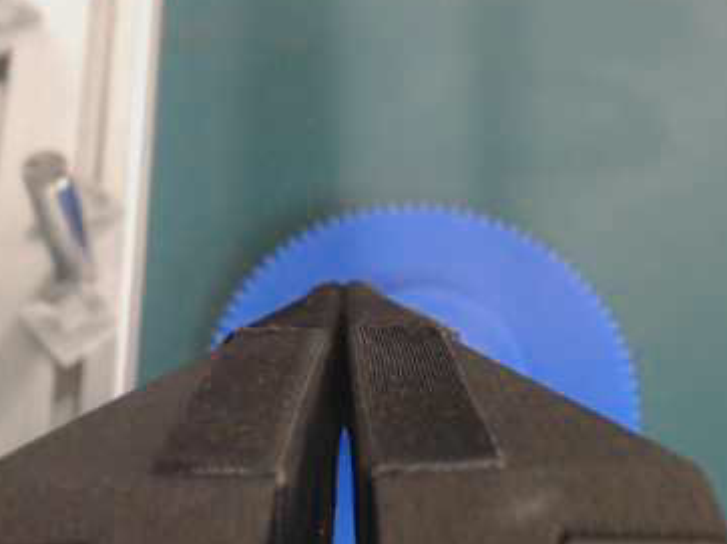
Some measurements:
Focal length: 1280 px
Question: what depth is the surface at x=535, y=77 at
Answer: It's roughly 43.7 cm from the lens.

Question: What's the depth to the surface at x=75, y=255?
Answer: Approximately 34.6 cm.

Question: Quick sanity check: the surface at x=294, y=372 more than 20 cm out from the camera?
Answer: no

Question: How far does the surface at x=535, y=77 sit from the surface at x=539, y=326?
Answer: Close to 10.2 cm.

